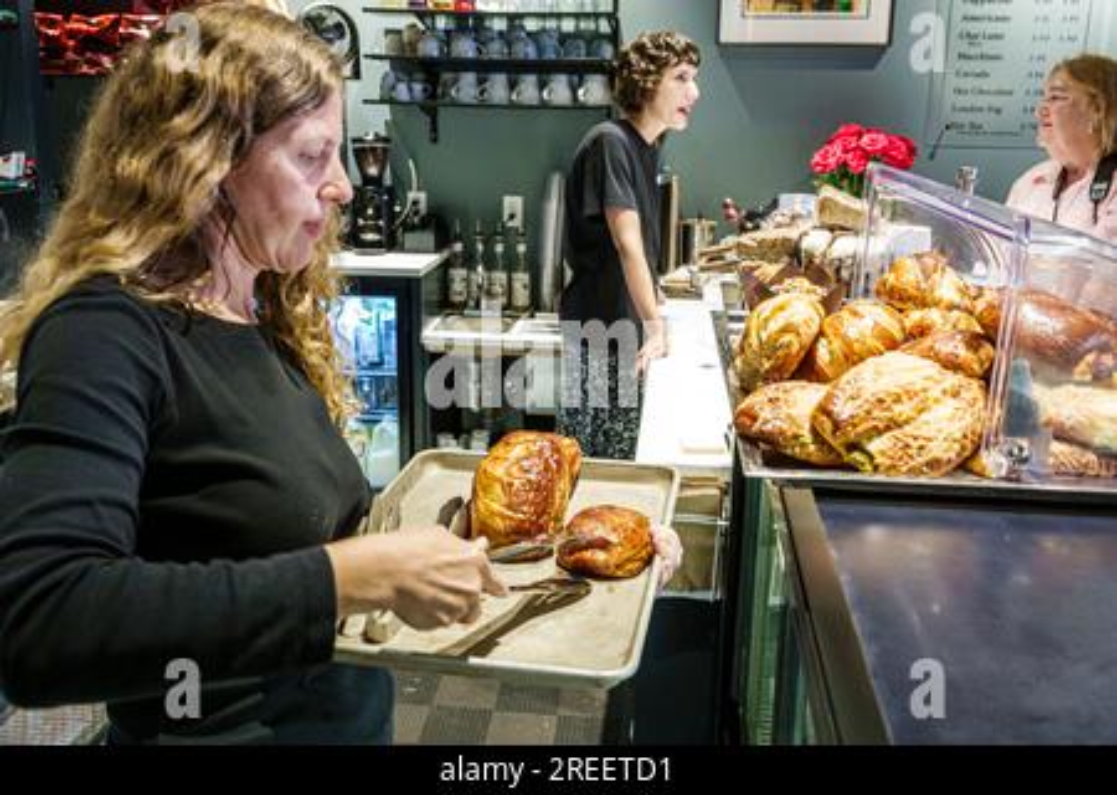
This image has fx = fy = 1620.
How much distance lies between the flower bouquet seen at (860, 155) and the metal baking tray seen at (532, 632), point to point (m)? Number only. 2.25
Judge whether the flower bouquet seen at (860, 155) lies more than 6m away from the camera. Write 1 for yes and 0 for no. 0
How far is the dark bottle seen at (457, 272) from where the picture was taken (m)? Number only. 4.91
